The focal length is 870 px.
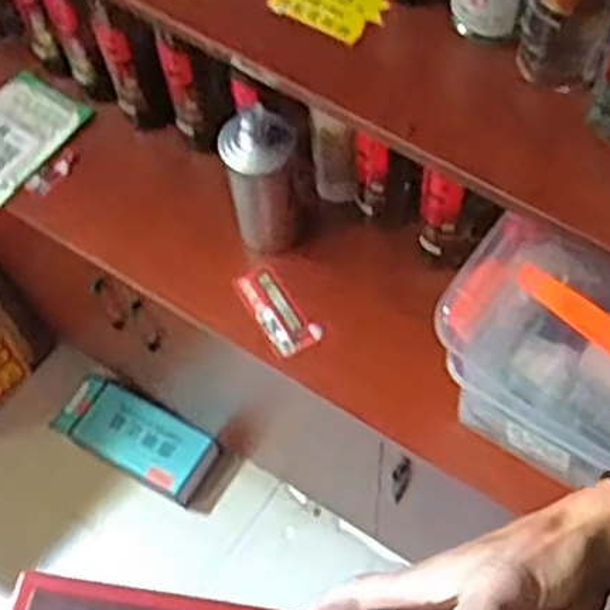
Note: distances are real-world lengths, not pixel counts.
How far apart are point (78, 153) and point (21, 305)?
0.438m

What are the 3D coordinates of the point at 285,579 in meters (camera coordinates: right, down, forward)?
(-0.030, 0.456, 1.462)

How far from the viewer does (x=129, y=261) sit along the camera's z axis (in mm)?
1043

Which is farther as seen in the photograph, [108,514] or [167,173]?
[108,514]

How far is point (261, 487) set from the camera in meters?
1.500

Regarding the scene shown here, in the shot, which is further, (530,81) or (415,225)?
(415,225)

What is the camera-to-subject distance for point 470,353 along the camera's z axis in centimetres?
80.1

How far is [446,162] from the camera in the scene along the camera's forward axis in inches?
27.34

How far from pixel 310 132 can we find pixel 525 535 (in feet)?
2.267

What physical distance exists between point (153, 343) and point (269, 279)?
272 millimetres

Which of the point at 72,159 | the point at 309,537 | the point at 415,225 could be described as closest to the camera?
the point at 415,225

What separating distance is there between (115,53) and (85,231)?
0.686 ft

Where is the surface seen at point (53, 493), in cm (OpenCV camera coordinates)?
(-45.1, 34.2, 165.7)

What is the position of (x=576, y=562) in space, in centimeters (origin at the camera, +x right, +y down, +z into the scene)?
(12.7, 12.1, 39.7)

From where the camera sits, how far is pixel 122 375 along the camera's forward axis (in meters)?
1.534

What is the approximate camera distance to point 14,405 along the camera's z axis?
1.630m

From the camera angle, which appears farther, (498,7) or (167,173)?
(167,173)

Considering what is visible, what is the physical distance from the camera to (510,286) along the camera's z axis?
0.834m

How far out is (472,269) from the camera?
0.824 m

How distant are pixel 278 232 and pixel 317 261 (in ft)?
0.188

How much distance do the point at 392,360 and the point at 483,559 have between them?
597 millimetres

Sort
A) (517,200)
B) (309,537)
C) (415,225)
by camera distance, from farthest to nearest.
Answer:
(309,537) → (415,225) → (517,200)

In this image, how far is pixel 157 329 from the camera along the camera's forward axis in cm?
120.0
